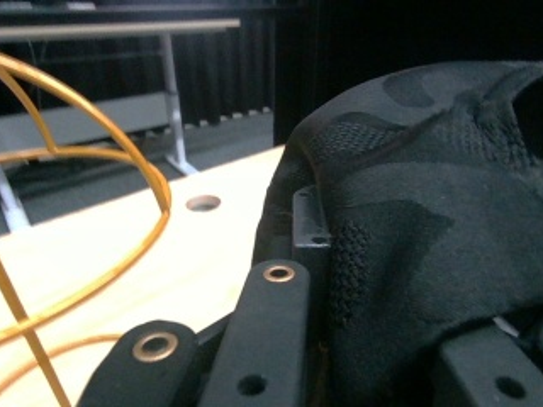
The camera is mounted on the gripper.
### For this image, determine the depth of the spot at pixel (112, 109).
166.1 centimetres

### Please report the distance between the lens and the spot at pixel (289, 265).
7.8 centimetres

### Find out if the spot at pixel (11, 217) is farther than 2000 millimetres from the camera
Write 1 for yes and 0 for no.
0

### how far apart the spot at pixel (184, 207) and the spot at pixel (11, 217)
136.9 centimetres

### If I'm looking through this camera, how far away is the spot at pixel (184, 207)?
52.0 centimetres

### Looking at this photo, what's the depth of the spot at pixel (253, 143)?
230.9 centimetres

